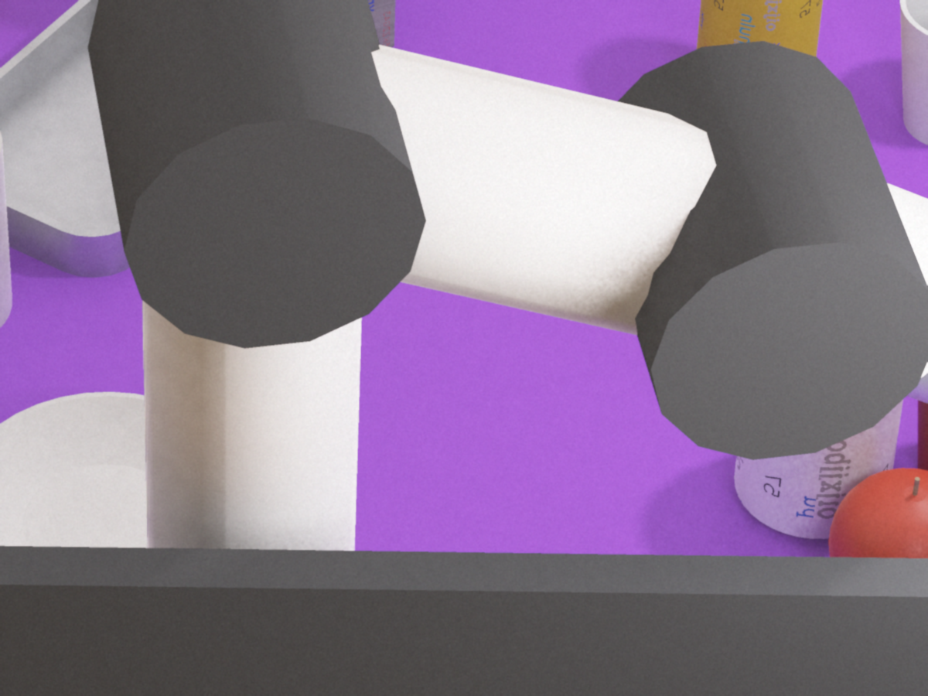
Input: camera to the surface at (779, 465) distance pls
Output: 1.94 m.
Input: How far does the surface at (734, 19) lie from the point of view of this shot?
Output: 2.14 m.
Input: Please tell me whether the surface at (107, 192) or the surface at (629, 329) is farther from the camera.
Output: The surface at (107, 192).
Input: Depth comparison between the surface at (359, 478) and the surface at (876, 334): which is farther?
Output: The surface at (359, 478).
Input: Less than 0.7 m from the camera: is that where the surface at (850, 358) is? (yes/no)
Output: No.
